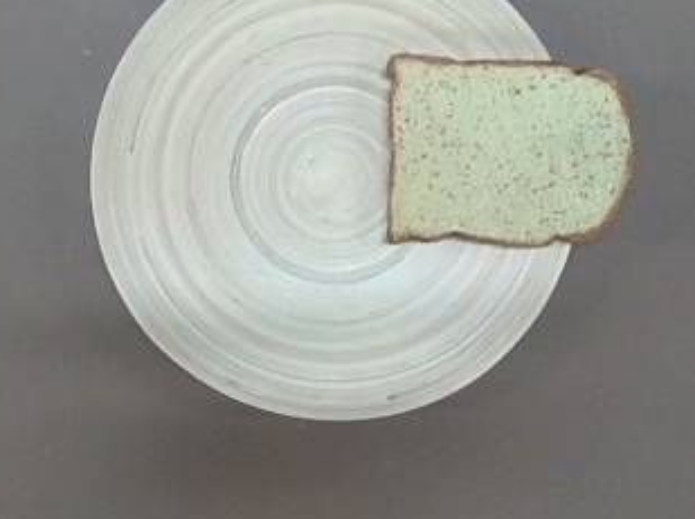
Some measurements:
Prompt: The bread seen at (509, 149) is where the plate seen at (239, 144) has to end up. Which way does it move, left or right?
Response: right

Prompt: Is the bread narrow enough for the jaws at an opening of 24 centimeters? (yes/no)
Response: yes

